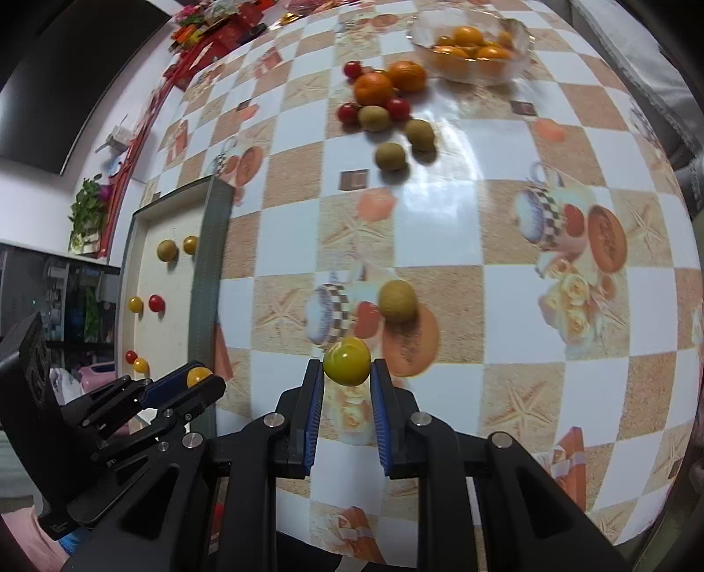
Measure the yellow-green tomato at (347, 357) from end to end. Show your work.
Actual size ~ 2.1 cm
Edge pixels: (347, 338), (347, 386)
Apparent size = 386 - 338 = 48 px
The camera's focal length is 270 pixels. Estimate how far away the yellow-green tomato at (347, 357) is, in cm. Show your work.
Distance from the camera = focal length * actual size / apparent size = 270 * 2.1 / 48 = 11.8 cm
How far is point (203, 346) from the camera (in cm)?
23.0
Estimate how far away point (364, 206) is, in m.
0.201
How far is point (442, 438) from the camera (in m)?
0.065
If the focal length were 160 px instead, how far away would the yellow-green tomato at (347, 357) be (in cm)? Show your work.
Distance from the camera = focal length * actual size / apparent size = 160 * 2.1 / 48 = 7.0 cm
